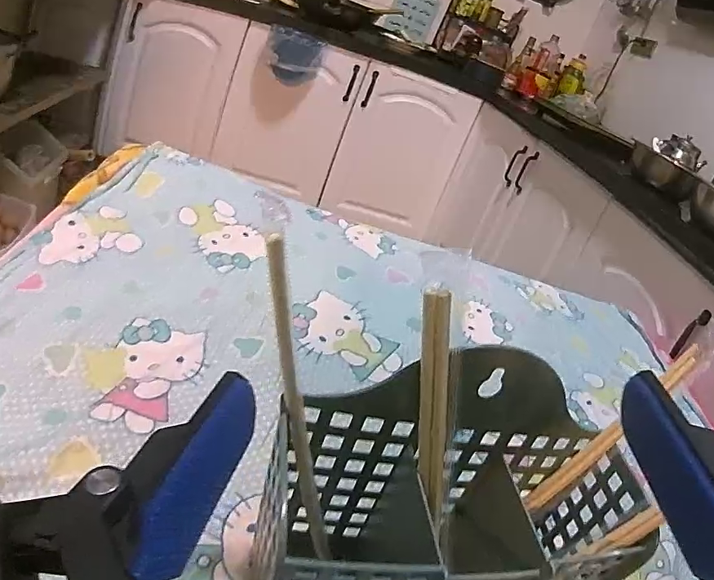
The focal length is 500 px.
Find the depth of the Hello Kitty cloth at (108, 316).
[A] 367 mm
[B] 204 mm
[A] 367 mm
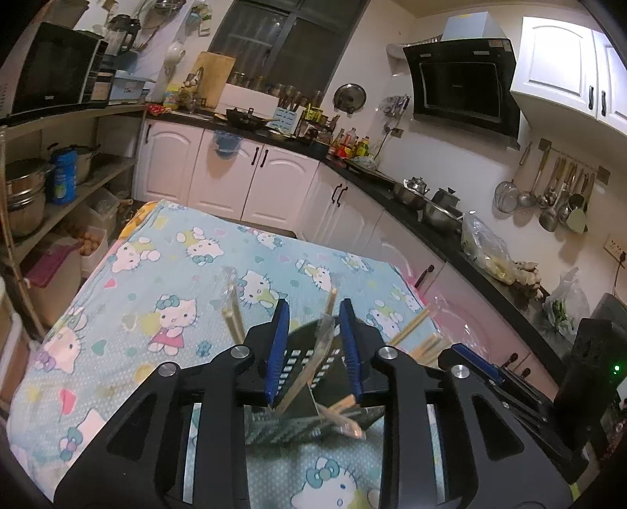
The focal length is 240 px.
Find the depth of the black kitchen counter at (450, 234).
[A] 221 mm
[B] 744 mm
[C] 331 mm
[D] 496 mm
[B] 744 mm
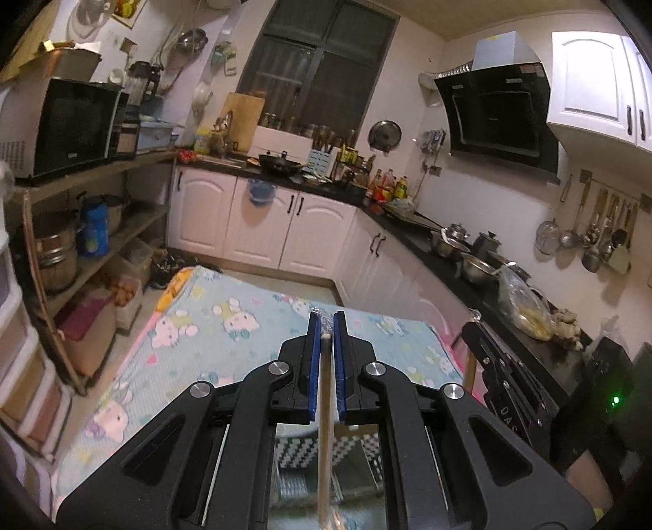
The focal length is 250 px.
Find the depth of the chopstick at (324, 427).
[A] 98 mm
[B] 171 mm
[A] 98 mm
